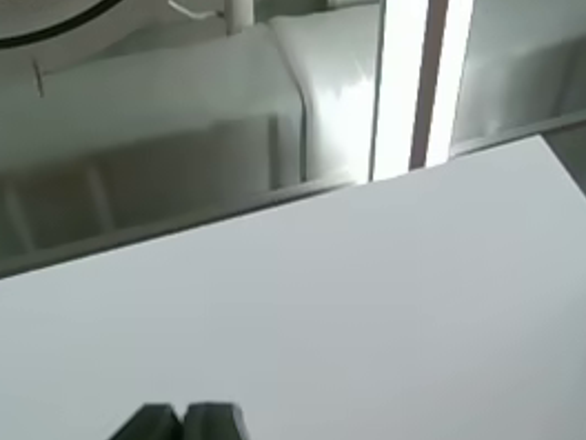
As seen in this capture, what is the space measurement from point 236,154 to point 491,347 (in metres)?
1.316

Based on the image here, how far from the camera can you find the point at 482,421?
60.4 cm

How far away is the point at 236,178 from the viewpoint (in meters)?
1.966

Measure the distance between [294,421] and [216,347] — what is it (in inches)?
3.19

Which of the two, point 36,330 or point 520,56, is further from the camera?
point 520,56

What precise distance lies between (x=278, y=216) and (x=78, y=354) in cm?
19.4

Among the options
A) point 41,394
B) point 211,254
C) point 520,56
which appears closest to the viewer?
point 41,394

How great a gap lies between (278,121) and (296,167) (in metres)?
0.160

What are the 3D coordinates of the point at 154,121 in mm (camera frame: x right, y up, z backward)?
(-295, 209, -1821)

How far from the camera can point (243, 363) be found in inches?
24.77

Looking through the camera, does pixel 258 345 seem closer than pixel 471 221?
Yes

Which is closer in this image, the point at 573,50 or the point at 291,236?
the point at 291,236

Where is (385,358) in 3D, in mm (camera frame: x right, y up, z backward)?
(67, -102, -634)

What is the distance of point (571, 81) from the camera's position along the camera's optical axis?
6.629 ft

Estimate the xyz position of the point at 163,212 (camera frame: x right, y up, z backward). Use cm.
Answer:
(-30.2, 1.8, -199.8)

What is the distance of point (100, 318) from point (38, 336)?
0.047 meters

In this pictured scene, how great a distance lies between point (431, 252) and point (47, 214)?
1.389 m

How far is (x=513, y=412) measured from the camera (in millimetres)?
609

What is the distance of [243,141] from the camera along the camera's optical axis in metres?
1.883

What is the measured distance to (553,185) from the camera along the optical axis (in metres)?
0.739

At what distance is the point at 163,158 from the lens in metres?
1.868

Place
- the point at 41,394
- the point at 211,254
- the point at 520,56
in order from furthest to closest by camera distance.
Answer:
the point at 520,56
the point at 211,254
the point at 41,394

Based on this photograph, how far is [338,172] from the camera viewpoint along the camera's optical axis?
6.586ft
